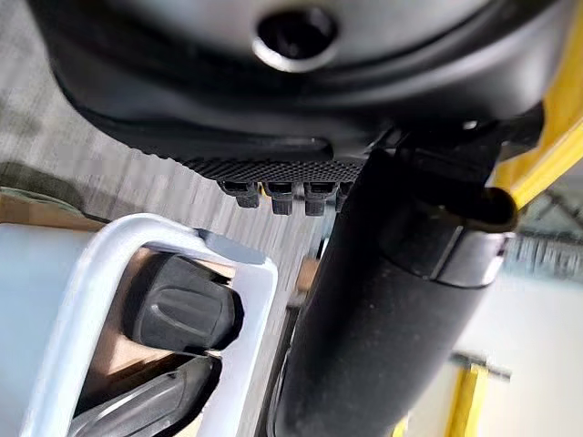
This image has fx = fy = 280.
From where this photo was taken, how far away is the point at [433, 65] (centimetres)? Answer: 4 centimetres
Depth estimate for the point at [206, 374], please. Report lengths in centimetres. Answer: 54 centimetres
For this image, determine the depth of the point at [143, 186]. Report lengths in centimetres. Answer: 79 centimetres
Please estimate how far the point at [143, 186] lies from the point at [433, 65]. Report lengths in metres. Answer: 0.90 metres
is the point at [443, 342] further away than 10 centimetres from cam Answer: no
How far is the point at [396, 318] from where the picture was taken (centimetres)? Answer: 7 centimetres
